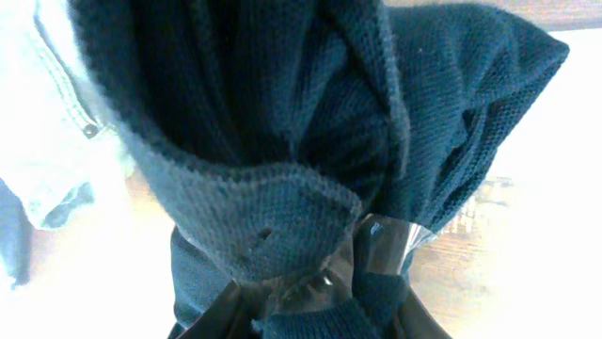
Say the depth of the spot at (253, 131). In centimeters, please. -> 7.2 centimeters
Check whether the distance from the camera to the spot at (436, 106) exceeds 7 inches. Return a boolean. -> false
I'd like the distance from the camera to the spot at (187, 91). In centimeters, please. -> 6.7 centimeters
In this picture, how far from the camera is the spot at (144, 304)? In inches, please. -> 10.8 inches
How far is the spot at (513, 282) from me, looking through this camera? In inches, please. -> 6.7 inches
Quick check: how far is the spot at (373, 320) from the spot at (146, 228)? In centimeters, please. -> 23.9 centimeters
